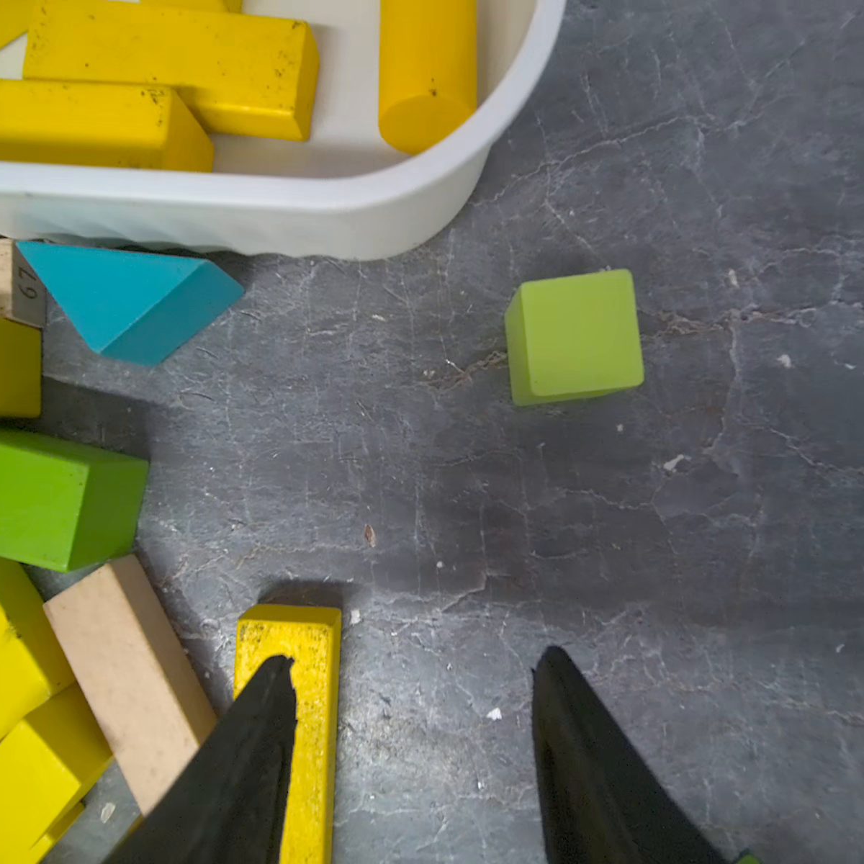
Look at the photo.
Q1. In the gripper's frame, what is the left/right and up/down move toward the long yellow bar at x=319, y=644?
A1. Shift 27 mm left and 33 mm down.

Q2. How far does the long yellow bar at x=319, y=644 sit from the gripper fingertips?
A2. The gap is 57 mm.

